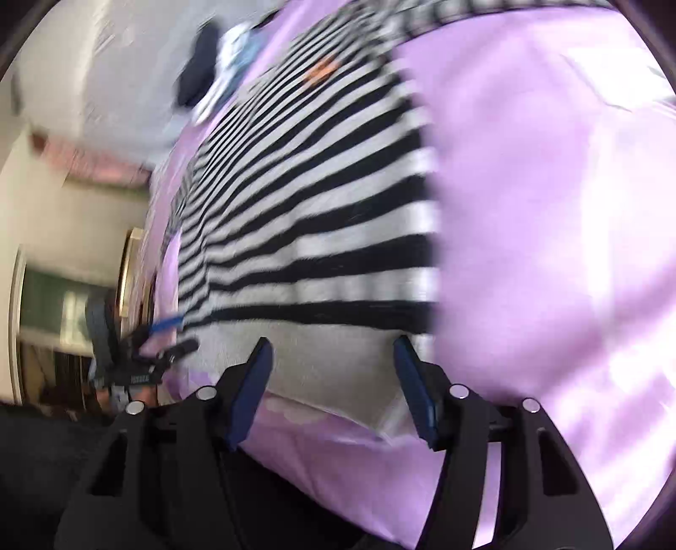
From where this photo was taken, how far away is the hem @ 330,364? 14.8 centimeters
How far does the camera sit from point 352,463? 12.8 centimeters
Which is closer to the camera if you compare point 464,407 and point 305,196? point 464,407
Camera distance of point 392,101? 14.2 centimeters
